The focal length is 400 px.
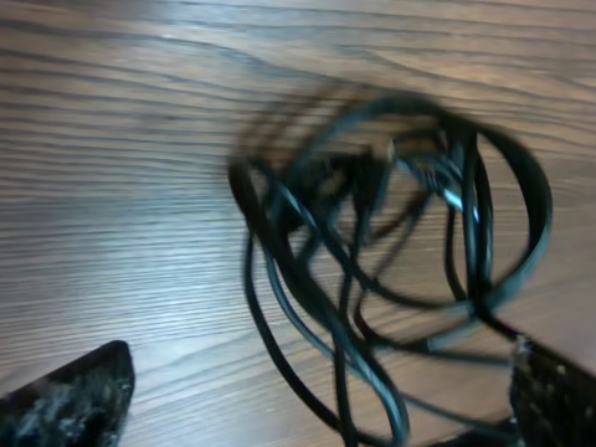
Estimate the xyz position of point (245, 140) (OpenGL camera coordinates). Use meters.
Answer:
(-0.024, 0.038, -0.189)

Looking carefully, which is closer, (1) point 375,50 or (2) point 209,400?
(1) point 375,50

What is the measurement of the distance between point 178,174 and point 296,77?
0.226 feet

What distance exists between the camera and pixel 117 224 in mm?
190

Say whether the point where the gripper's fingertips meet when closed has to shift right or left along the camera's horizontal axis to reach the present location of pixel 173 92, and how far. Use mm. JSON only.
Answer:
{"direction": "left", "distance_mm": 57}

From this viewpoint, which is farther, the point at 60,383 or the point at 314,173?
the point at 314,173

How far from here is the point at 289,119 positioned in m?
0.190

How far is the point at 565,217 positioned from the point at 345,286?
7.26 inches

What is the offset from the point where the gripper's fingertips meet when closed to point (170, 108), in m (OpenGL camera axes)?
(-0.059, 0.082, -0.078)

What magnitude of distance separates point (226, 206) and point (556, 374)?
0.158m

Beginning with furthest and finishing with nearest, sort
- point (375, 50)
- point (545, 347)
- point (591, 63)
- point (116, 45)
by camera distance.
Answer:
point (545, 347)
point (591, 63)
point (375, 50)
point (116, 45)

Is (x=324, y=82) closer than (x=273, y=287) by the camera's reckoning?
Yes

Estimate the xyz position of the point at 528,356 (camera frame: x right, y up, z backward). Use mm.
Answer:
(51, -30, -86)

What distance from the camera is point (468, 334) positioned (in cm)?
32.8

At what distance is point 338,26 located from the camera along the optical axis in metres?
0.176

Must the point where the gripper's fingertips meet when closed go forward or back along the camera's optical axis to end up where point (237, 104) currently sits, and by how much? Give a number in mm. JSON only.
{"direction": "forward", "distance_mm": 85}

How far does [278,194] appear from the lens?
0.207 meters

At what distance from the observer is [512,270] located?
303 millimetres

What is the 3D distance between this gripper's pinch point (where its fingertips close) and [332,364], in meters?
0.207

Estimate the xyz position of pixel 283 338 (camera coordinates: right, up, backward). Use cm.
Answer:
(-0.9, -7.4, -26.1)

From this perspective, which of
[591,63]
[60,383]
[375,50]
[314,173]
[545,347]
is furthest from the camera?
[545,347]

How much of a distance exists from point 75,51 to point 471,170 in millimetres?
200

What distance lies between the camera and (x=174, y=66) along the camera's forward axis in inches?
6.49

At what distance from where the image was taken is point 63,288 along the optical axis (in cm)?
19.8

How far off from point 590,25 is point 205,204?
0.235 metres

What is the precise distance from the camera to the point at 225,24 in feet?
0.534

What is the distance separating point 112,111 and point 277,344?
0.168 m
